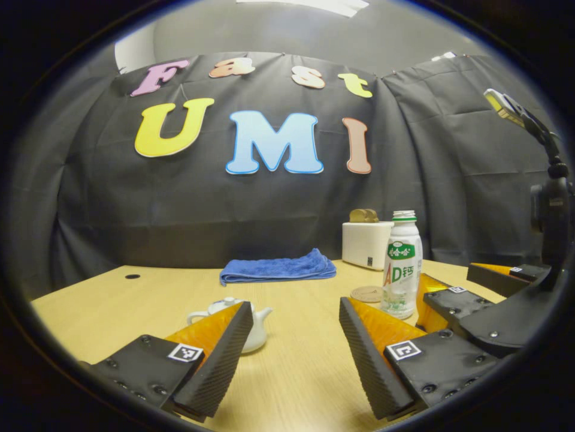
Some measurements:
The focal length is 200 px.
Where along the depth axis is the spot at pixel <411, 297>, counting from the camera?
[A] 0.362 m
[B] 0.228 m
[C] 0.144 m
[B]
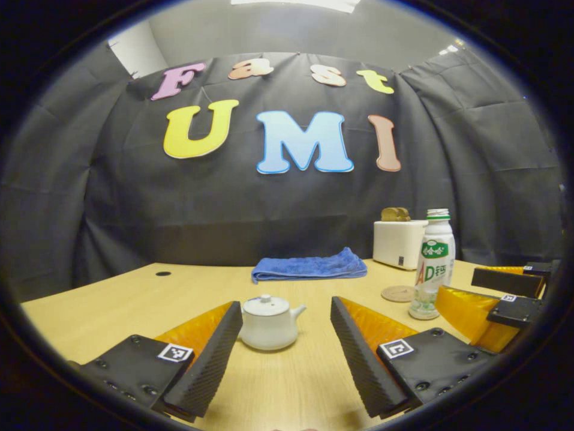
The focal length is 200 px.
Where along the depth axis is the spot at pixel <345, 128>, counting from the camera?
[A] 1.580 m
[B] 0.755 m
[B]
